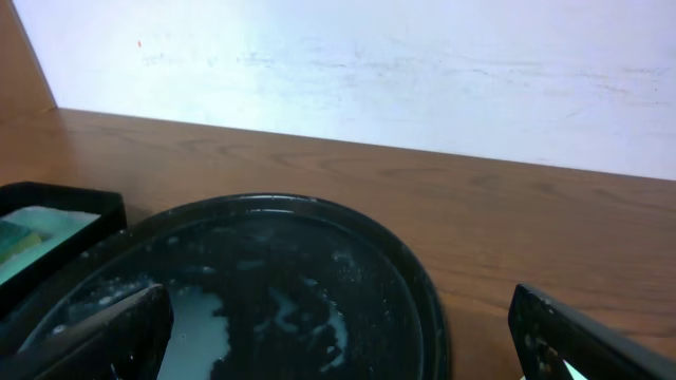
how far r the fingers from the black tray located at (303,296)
232 millimeters.

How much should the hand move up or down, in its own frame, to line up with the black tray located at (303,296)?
150 millimeters down.

